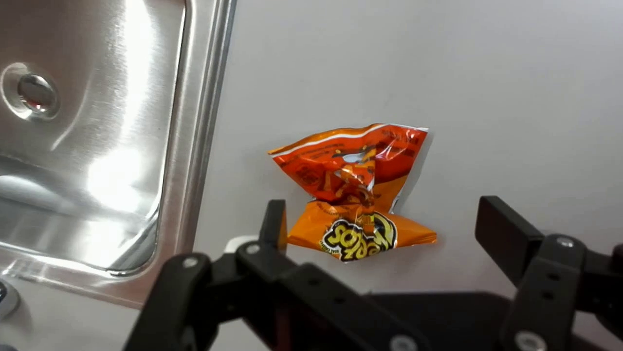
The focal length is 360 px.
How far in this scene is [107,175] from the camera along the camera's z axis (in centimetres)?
33.2

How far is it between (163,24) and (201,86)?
56 millimetres

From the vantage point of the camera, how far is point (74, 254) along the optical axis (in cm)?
35.6

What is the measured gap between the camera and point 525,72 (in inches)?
10.23

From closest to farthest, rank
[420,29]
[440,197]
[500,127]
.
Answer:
[420,29]
[500,127]
[440,197]

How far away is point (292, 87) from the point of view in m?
0.274

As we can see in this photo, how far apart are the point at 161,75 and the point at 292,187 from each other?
5.51 inches

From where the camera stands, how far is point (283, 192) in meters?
0.306

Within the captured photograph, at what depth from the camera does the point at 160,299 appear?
9.0 cm

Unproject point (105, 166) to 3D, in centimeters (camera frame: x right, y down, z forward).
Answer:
(-19.3, -0.5, 32.8)

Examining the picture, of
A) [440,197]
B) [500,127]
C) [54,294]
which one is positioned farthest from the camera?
[54,294]

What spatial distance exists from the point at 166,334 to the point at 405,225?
0.713 ft

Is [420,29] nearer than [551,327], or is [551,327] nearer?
[551,327]

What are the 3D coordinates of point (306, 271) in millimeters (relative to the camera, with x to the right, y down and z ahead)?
(-2, 26, 94)

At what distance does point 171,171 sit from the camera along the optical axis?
30.4 centimetres

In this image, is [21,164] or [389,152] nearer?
[389,152]

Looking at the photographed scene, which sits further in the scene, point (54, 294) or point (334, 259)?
point (54, 294)

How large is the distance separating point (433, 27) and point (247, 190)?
0.635 ft

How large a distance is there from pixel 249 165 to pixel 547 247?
23.1 cm

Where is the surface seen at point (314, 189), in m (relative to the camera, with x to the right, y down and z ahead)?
(0.000, 0.013, 0.264)

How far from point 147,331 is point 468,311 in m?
0.074

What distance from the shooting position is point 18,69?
0.306 metres

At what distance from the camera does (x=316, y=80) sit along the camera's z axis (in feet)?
0.890
